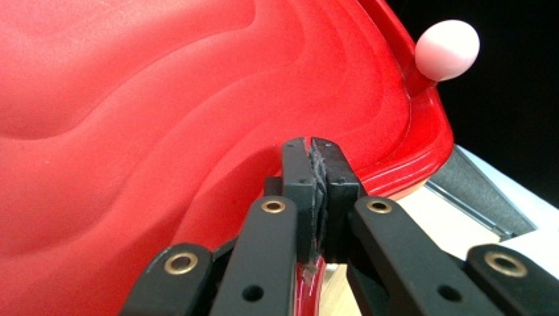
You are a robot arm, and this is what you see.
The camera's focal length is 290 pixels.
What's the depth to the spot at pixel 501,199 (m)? 0.636
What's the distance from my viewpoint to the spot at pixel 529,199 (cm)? 70.4
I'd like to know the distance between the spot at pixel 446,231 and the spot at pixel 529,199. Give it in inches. 15.2
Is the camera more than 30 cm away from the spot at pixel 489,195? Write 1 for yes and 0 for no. 1
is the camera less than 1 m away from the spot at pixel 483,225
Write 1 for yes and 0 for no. 1
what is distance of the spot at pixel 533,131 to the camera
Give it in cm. 64.5
